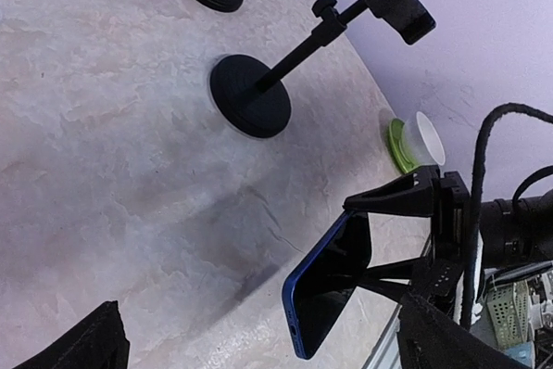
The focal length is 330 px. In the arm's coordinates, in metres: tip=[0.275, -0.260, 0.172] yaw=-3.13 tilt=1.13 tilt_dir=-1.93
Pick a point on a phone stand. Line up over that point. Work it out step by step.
Phone stand: at (249, 93)
Where the gripper would land: (125, 323)
Offset right in the picture ≈ 0.097 m
Offset up in the picture ≈ 0.254 m
Picture right, in the arm's axes = (cos(yaw), sin(yaw)) = (cos(-3.13), sin(-3.13)) = (-1.000, -0.012)
Picture up, in the arm's axes = (-sin(yaw), cos(yaw)) = (0.012, -1.000)
Move = offset right × picture right + offset up × picture up = 0.097 × (-1.000, -0.012) + 0.254 × (0.012, -1.000) = (-0.094, -0.255) m
Target = tip + move = (0.275, -0.260) + (-0.094, -0.255) = (0.181, -0.515) m
Distance to move = √((-0.094)² + (-0.255)²) = 0.272 m
Lined up to begin with (within 0.02 m)? 0.272 ≥ 0.02, so no
